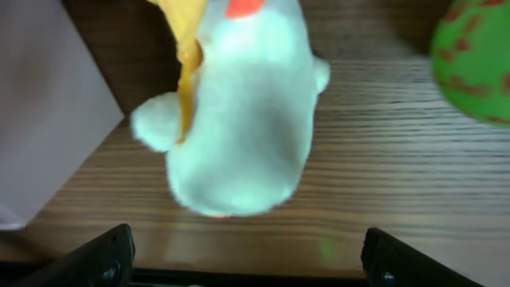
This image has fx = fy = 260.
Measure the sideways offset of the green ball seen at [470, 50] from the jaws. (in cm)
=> Right 7.8 centimeters.
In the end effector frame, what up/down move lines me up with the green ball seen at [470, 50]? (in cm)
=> Up 6.3 centimeters.
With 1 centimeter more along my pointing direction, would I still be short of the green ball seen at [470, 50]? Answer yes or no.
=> Yes.
